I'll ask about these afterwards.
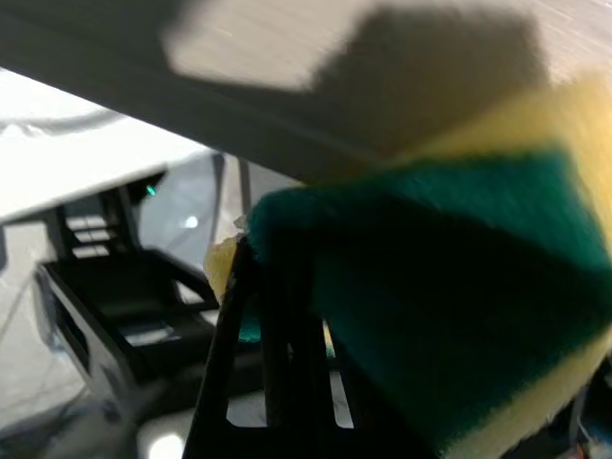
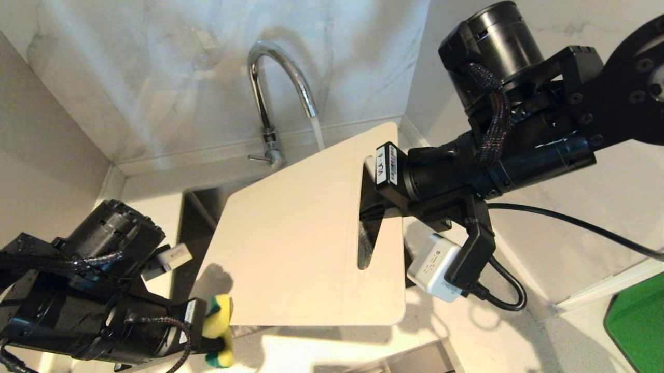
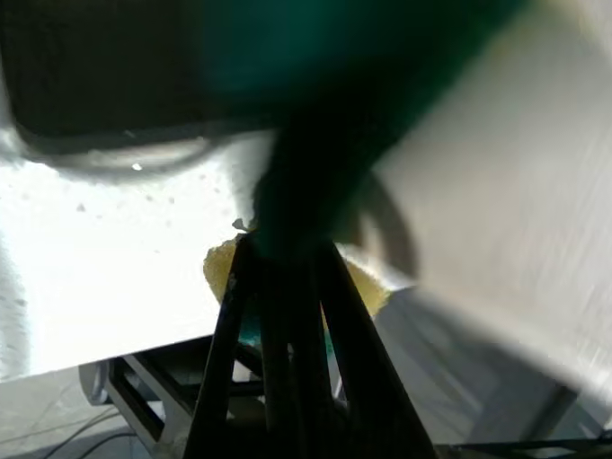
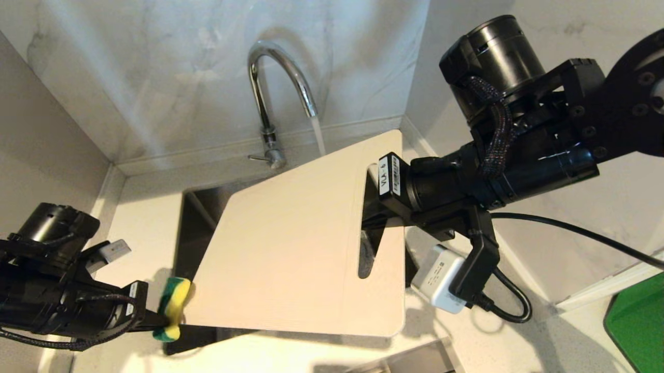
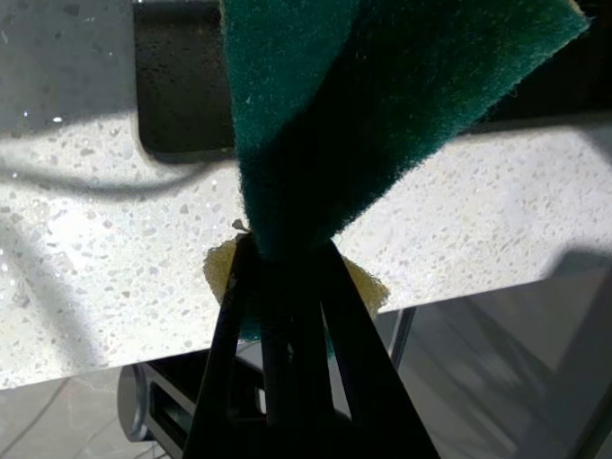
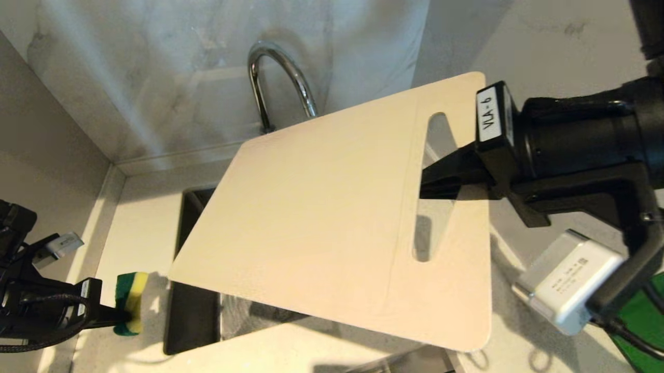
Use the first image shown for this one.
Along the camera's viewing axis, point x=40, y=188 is 22.5 cm out.
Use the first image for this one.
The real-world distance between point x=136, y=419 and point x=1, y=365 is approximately 120.3 cm.
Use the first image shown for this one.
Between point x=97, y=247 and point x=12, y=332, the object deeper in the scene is point x=12, y=332.
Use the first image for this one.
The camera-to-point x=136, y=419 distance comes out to 34.6 cm.
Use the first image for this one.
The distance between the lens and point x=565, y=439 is 54.2 cm.
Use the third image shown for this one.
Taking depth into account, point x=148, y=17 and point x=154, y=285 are 10.4 cm apart.
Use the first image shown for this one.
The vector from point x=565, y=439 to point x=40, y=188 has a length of 50.7 cm.
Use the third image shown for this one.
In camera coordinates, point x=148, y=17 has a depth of 17.2 cm.
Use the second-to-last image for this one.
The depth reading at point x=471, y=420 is 84.4 cm.
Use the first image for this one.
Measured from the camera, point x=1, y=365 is 133.8 cm away.
